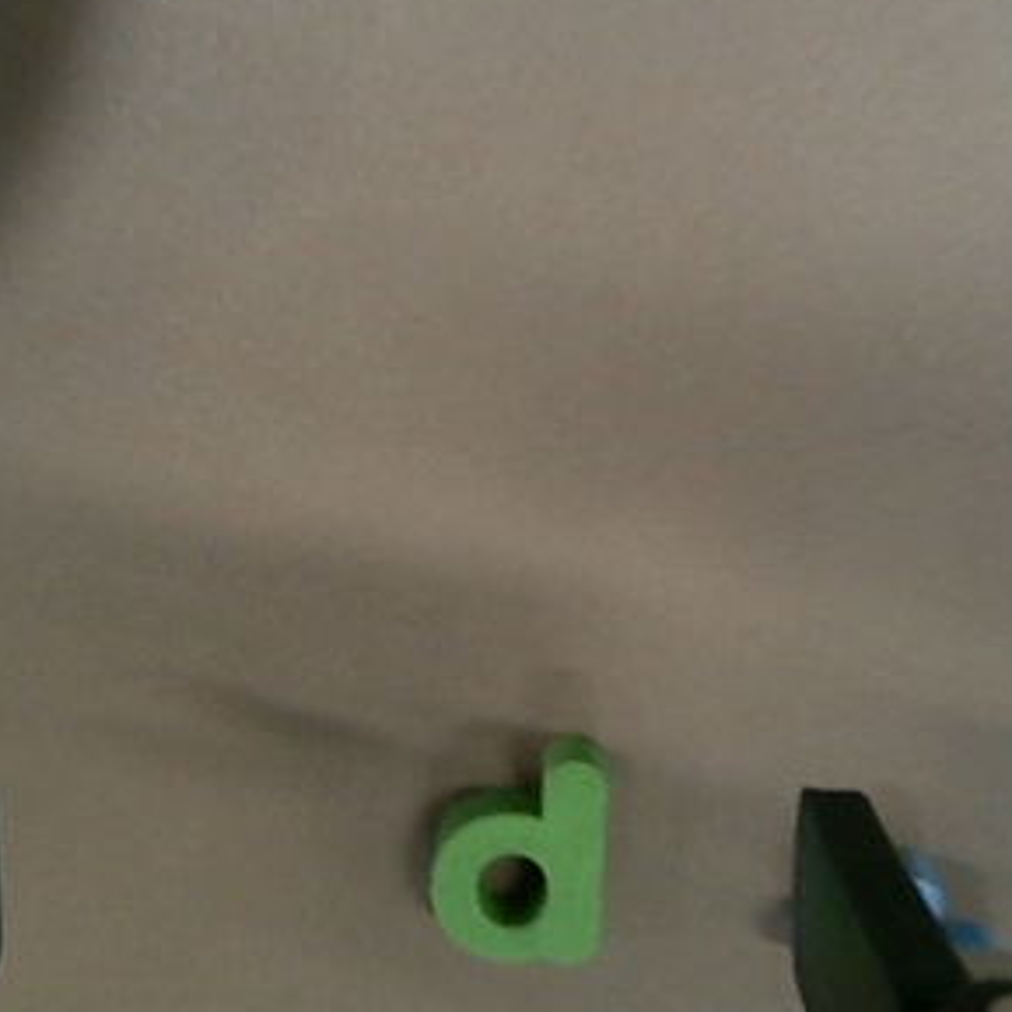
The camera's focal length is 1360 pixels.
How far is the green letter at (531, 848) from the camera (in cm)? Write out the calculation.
Physical span ≈ 2.4 cm
Opposite edges: (437, 843), (605, 852)
Span in the image = √((605 - 437)² + (852 - 843)²) = 168 px
Depth = focal length · physical span / span in the image = 1360 · 2.4 / 168 = 19.4 cm
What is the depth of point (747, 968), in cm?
20.1
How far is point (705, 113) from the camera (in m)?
0.175
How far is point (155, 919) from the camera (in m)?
0.203
